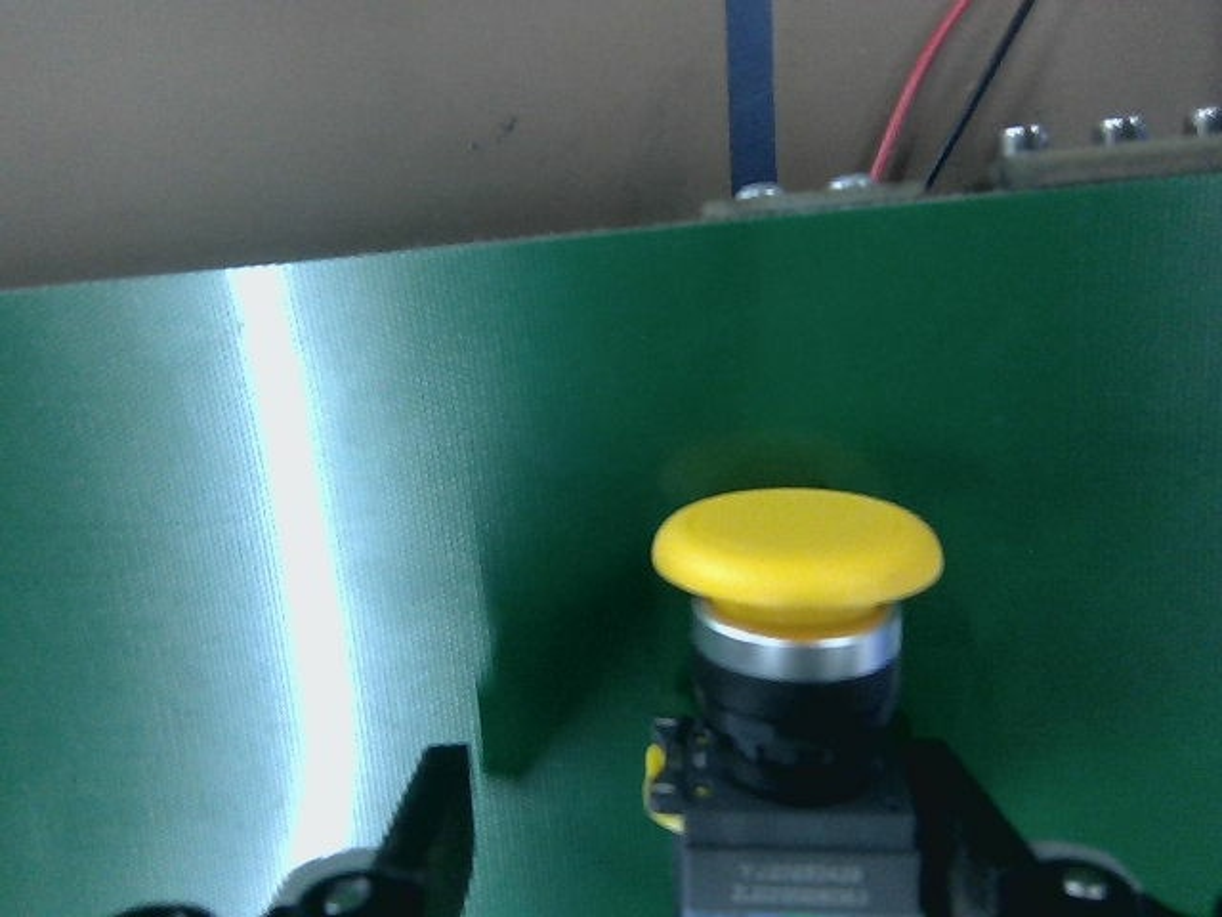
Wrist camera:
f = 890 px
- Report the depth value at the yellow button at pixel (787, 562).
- approximately 12.4cm
